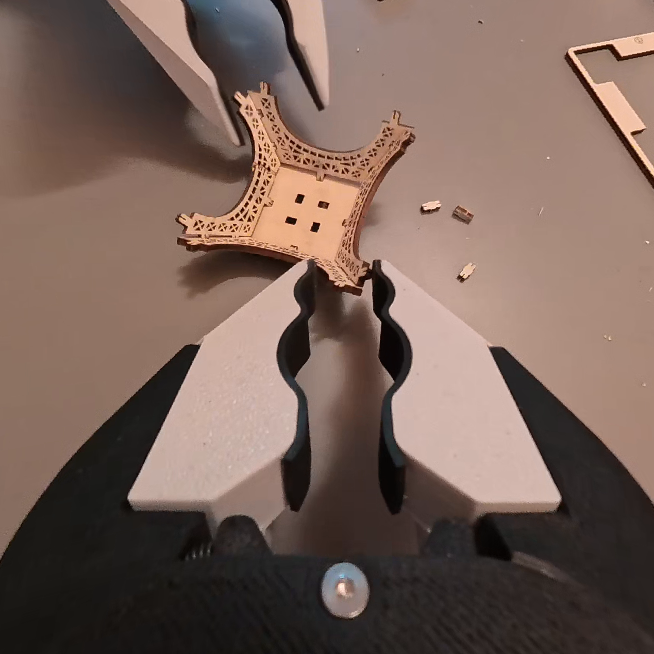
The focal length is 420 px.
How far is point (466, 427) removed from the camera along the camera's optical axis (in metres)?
0.075

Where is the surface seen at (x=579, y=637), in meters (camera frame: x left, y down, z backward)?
(-0.028, 0.034, -0.047)

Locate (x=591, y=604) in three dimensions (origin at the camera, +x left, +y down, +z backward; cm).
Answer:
(-3.1, 3.2, -5.0)

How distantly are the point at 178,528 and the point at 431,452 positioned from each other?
0.041 m

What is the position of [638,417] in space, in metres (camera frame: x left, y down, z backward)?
(-0.119, 0.034, -0.157)

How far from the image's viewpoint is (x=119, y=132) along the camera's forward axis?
19.5 cm

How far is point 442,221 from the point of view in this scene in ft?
0.598

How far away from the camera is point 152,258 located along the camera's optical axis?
0.575ft

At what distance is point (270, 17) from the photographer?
8.69 inches

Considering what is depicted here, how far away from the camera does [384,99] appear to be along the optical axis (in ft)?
0.669

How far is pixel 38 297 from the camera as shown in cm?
16.9

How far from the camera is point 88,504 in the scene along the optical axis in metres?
0.066

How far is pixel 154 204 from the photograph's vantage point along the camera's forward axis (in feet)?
0.601
